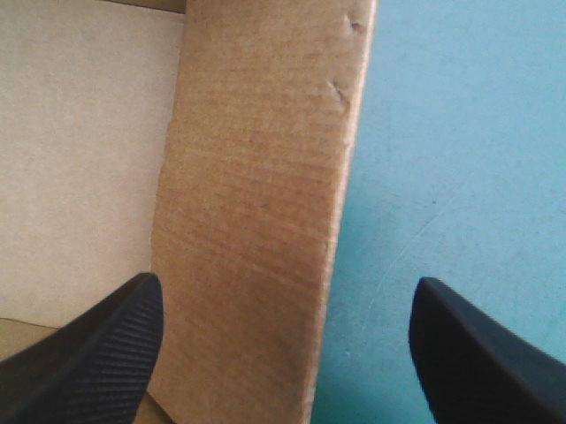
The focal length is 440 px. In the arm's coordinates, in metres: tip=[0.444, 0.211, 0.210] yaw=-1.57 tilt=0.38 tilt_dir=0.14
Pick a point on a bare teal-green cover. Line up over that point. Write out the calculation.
Bare teal-green cover: at (460, 132)
Where the gripper would land: (295, 253)
Error right in the image: about 0.086 m
Error up in the image: about 0.066 m
Image right, in the arm's axes = (cos(yaw), sin(yaw)) = (cos(-1.57), sin(-1.57)) = (0.001, -1.000)
Image up, in the arm's axes = (-sin(yaw), cos(yaw)) = (1.000, 0.001)
Move = error right * image right + error up * image up = 0.086 * (0.001, -1.000) + 0.066 * (1.000, 0.001) = (0.066, -0.086) m
Goal = tip + move = (0.444, 0.211) + (0.066, -0.086) = (0.510, 0.125) m
Length of the move = sqrt(0.066^2 + (-0.086)^2) = 0.108 m
Lined up already (within 0.02 m)? 0.108 >= 0.02, so no
